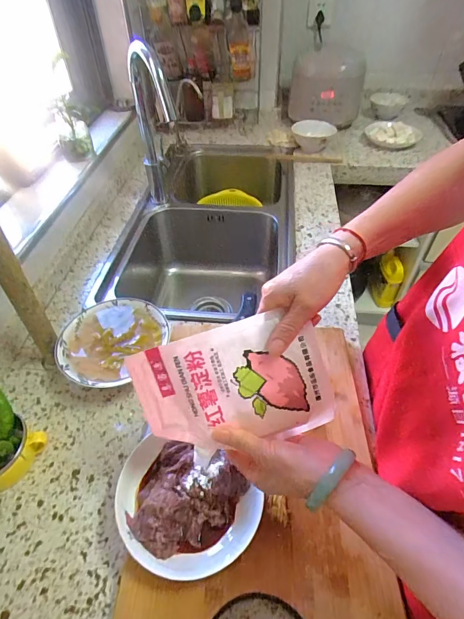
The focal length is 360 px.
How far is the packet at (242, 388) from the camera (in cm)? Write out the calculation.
Edges: (143, 414), (322, 359)
Real size ≈ 19.5 cm
Apparent size = √((322 - 143)² + (414 - 359)²) = 187 px
Distance from the camera = focal length · real size / apparent size = 360 · 19.5 / 187 = 37.5 cm
